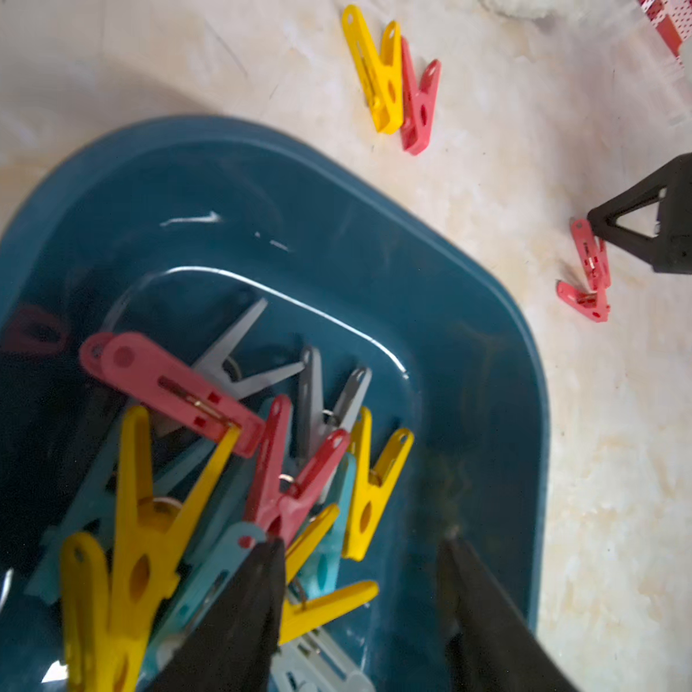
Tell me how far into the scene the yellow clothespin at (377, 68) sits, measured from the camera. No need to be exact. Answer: ~19 cm
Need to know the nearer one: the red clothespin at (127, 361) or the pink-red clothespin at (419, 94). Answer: The red clothespin
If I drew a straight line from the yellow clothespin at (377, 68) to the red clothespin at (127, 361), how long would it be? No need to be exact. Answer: ~17 cm
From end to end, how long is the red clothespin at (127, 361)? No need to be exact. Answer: ~6 cm
